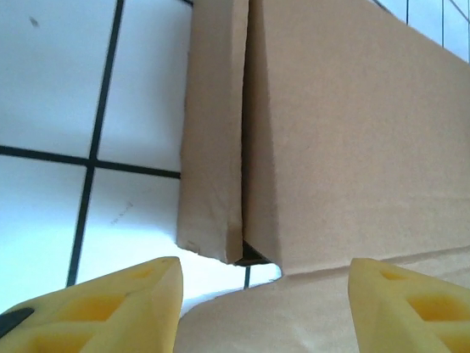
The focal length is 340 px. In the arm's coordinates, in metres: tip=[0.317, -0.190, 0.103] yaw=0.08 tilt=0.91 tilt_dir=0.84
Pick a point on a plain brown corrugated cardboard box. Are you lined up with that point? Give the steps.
Plain brown corrugated cardboard box: pixel (351, 145)
Where the gripper would land if it went straight down: (132, 237)
Error right in the picture ≈ 0.082 m
Error up in the picture ≈ 0.046 m
Picture right, in the arm's axes = (cos(yaw), sin(yaw)) = (cos(0.08), sin(0.08)) = (0.997, 0.080)
Picture up, in the arm's axes = (-sin(yaw), cos(yaw)) = (-0.080, 0.997)
Move = error right × picture right + error up × picture up = 0.082 × (0.997, 0.080) + 0.046 × (-0.080, 0.997) = (0.078, 0.052) m
Goal = tip + move = (0.317, -0.190) + (0.078, 0.052) = (0.395, -0.138) m
Distance to move = √(0.078² + 0.052²) = 0.094 m
Lined up (within 0.02 m)? 0.094 ≥ 0.02, so no
